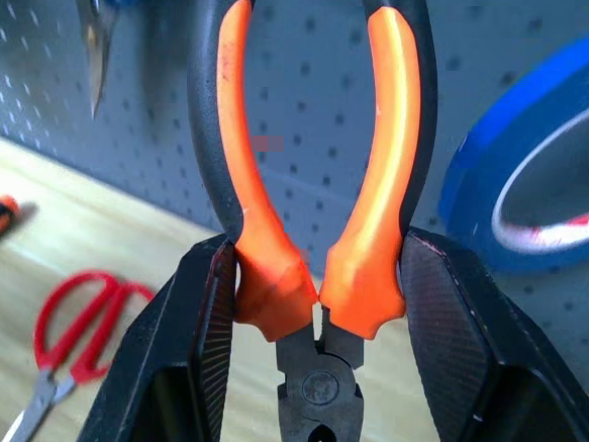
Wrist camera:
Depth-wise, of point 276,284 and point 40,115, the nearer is point 276,284.
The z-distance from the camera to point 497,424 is 64 millimeters.
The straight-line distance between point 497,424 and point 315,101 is 198 millimeters.
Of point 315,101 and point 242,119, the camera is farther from point 315,101.
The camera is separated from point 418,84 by 87 millimeters.
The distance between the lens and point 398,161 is 88 millimeters.
